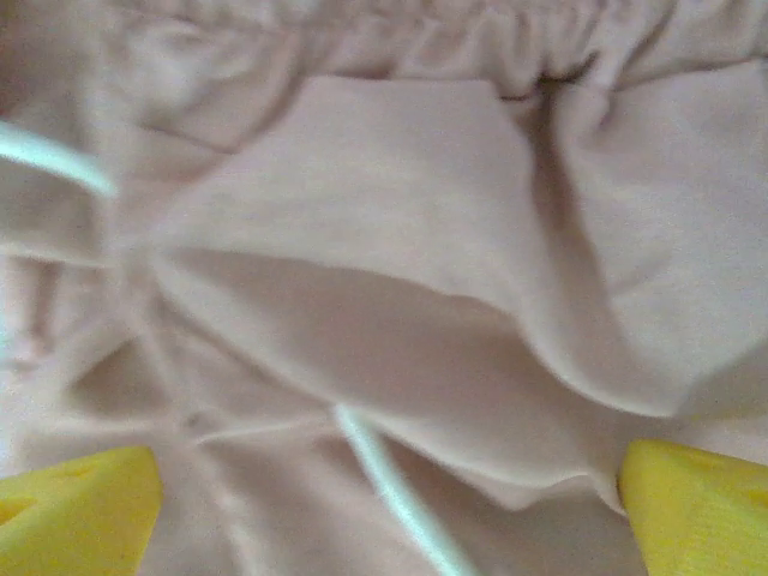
Q: For alignment with the pink garment at (540, 249), is a left correction of the hand required? Yes or no?
A: no
Q: how much up/down does the arm need to go, in the gripper frame, to face the pink garment at (540, 249) straight on
A: Offset is 0.049 metres up.
Q: I want to know how far the pink garment at (540, 249) is from the camera.
A: Somewhere near 0.065 metres.
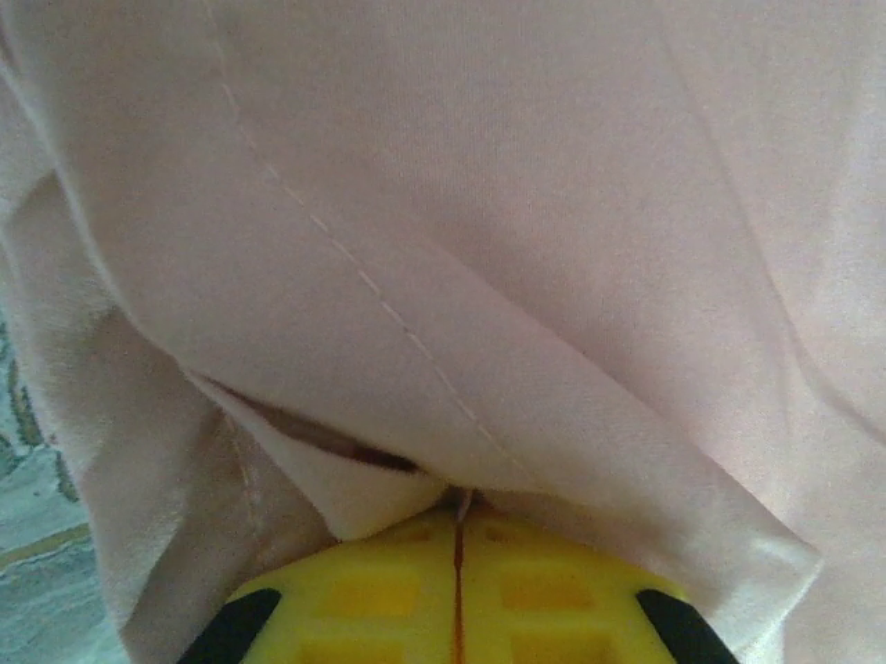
Q: For alignment with the salmon-pink cloth garment at (543, 255), is a left correction of the hand required? Yes or no?
A: no
Q: how much up/down does the arm need to go, in the gripper frame, to face the salmon-pink cloth garment at (543, 255) straight on
A: Offset is 0.046 metres up.
Q: I want to know how far the salmon-pink cloth garment at (543, 255) is from the camera.
A: Somewhere near 0.084 metres.
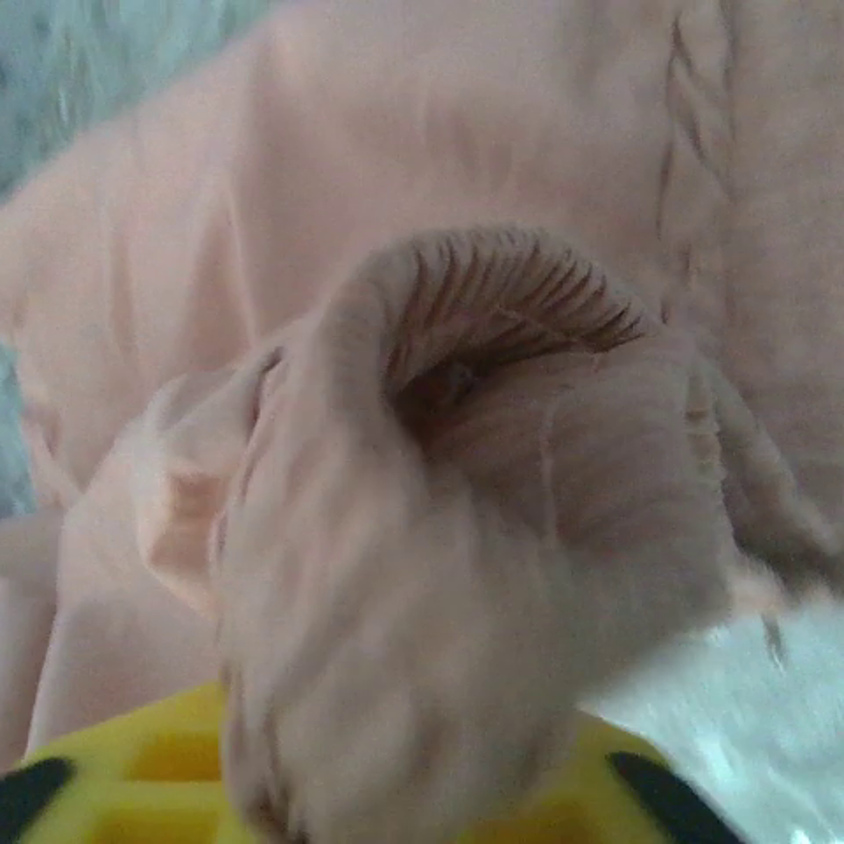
Q: For alignment with the pink garment at (707, 174), is a left correction of the hand required? Yes or no?
A: no
Q: how much up/down does the arm need to go, in the gripper frame, to face the pink garment at (707, 174) straight on
A: Offset is 0.055 metres up.
Q: I want to know how far the pink garment at (707, 174) is from the camera.
A: Somewhere near 0.171 metres.
